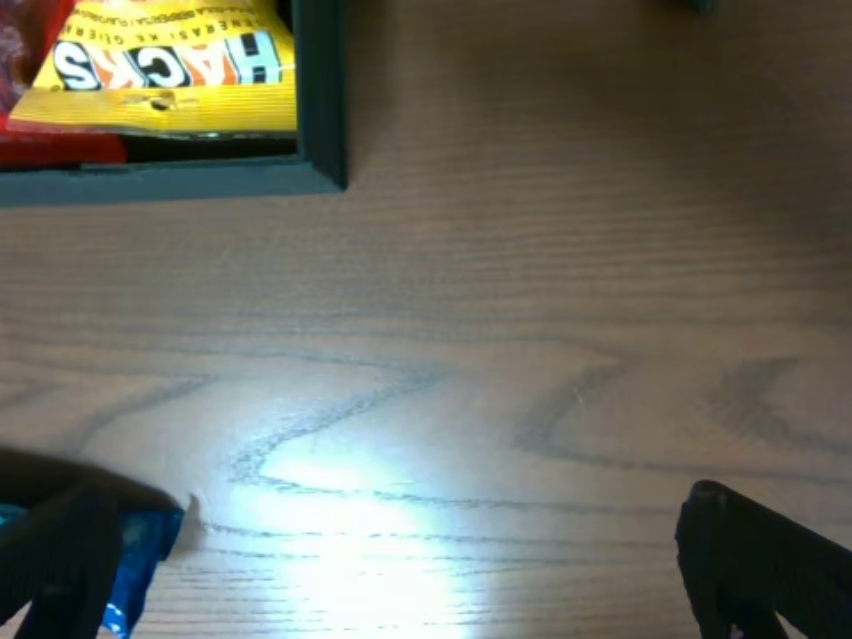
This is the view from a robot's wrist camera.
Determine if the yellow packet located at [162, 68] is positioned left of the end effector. yep
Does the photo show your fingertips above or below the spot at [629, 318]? The fingertips appear below the spot at [629, 318] in the photo.
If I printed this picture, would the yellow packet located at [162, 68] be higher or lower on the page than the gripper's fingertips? In the picture, the yellow packet located at [162, 68] appears higher than the gripper's fingertips.
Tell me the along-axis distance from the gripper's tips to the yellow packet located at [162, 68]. The yellow packet located at [162, 68]: 6.3 in.
